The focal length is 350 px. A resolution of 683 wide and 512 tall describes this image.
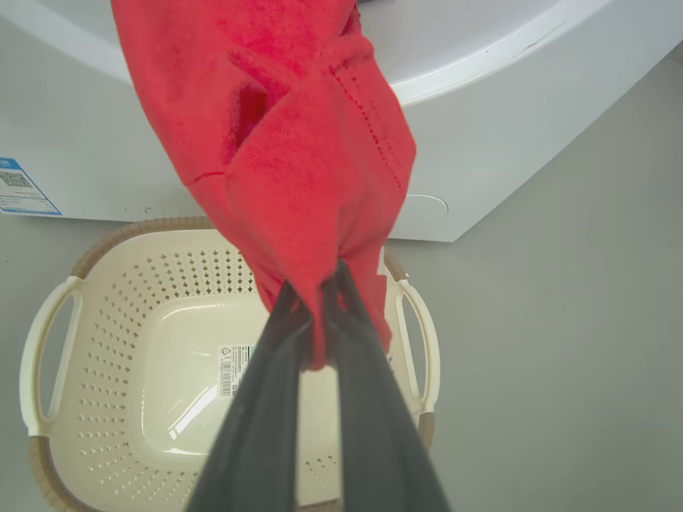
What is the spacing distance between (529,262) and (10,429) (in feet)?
2.373

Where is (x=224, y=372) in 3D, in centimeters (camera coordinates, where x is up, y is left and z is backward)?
(-13.5, 13.6, -40.4)

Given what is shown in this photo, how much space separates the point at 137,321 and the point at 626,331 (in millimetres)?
718

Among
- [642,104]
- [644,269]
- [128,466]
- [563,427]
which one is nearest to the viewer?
[128,466]

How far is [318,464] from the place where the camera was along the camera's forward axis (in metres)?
0.342

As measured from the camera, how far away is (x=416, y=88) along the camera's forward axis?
0.284 metres

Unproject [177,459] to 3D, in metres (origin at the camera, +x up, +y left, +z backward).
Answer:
(-0.212, 0.171, -0.358)

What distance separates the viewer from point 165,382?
38.6 cm

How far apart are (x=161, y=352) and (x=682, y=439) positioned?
73.8 centimetres

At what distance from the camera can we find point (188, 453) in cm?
36.4

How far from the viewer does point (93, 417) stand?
0.293 m

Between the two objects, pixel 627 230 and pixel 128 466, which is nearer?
pixel 128 466

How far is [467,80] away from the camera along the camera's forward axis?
0.890 ft

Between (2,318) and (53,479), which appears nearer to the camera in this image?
(53,479)

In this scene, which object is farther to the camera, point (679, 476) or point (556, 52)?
point (679, 476)

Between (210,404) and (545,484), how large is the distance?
42.2 centimetres

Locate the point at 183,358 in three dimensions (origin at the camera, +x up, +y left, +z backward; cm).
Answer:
(-11.9, 18.3, -40.1)

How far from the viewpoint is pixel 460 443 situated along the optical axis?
44.4 centimetres

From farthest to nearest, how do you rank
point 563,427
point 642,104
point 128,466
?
point 642,104, point 563,427, point 128,466

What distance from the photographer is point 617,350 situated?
55.7 centimetres

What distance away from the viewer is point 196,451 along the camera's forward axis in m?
0.366

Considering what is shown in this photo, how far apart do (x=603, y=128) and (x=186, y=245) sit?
0.949 m

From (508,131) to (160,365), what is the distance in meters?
0.439
